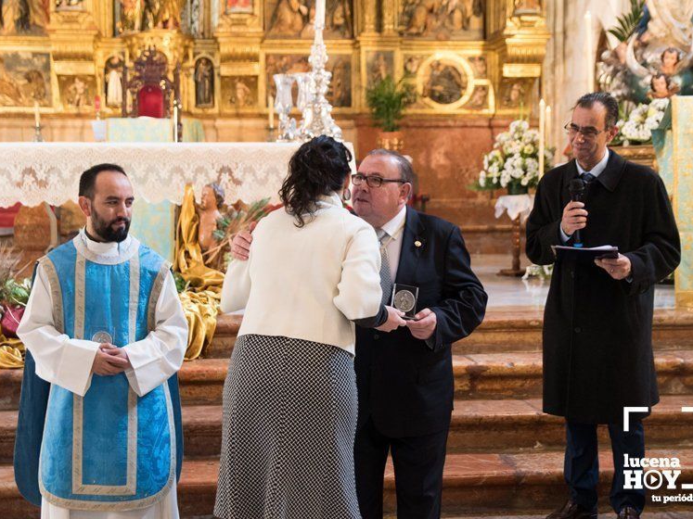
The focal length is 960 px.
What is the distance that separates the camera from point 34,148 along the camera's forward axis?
5.67 m

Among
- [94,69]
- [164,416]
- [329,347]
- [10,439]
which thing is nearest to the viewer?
[329,347]

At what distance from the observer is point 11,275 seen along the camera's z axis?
19.0ft

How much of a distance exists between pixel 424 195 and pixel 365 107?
126 cm

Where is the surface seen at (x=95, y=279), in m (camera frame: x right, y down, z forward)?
(-0.85, 0.07, 3.21)

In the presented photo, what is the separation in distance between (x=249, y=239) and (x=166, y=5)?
26.5ft

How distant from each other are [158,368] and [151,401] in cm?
15

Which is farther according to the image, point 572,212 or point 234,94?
point 234,94

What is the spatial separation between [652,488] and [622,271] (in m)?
1.37

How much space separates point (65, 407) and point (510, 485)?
2161 mm

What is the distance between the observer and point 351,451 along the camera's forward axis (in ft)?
9.56

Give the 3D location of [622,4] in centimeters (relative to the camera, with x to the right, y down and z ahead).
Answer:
(310, -288, 1081)

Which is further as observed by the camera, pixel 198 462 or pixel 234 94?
pixel 234 94

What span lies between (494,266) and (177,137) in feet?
13.1

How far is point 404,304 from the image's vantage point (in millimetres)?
2974

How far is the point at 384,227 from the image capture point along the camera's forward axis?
329 cm

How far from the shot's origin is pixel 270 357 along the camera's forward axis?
281 cm

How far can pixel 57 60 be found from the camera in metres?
10.7

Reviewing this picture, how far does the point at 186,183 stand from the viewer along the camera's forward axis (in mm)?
5838

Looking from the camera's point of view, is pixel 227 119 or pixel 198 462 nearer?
pixel 198 462

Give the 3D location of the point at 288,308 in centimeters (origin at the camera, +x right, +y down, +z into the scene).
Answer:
(-17, 14, 281)

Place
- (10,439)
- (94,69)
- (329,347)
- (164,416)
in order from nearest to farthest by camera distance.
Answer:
(329,347) → (164,416) → (10,439) → (94,69)

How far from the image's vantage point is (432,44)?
11.3 meters
